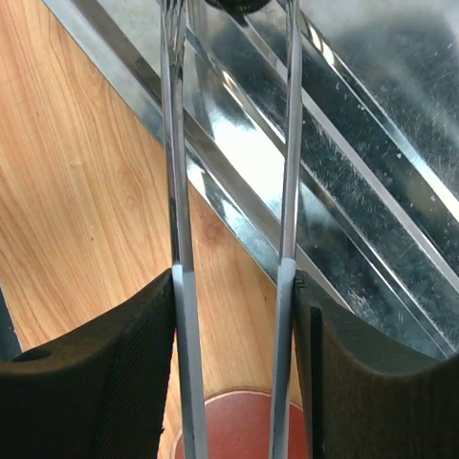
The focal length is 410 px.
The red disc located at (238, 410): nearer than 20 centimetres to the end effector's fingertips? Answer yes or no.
yes

